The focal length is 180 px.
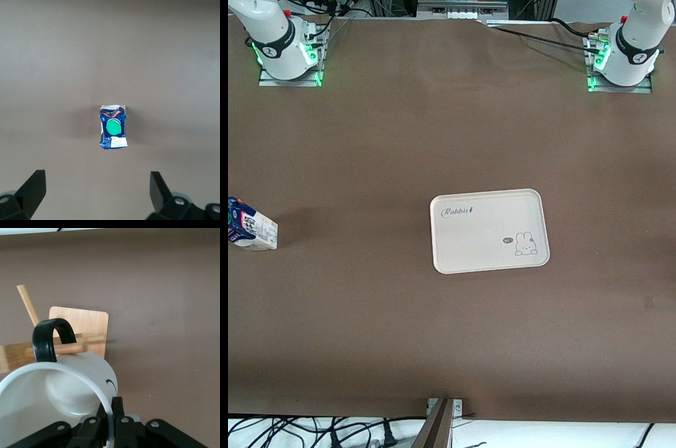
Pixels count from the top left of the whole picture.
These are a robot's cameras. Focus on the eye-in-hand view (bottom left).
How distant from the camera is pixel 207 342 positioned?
0.481 metres

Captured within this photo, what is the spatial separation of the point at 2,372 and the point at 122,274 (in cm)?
39.0

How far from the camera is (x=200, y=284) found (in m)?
0.472

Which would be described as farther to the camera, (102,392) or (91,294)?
(91,294)

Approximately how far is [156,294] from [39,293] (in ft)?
1.048

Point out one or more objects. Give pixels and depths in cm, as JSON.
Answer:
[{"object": "black handle", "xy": [51, 338], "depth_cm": 13.7}]

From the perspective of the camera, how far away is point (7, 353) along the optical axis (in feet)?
0.608

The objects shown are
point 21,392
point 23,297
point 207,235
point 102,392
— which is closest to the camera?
point 102,392

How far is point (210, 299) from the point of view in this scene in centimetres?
47.3

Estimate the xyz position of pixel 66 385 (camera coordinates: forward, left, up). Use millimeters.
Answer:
(192, 46, -51)

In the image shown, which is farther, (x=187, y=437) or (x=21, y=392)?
(x=21, y=392)

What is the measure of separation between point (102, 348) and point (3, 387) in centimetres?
35.9

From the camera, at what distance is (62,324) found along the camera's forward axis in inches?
6.50

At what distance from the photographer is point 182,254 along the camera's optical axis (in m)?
0.470

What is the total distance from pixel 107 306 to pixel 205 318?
274 millimetres

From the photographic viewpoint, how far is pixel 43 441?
0.098 m

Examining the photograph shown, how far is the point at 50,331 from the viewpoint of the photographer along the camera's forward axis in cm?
13.9

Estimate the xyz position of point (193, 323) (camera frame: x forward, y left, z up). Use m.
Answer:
(0.480, -0.235, 0.039)
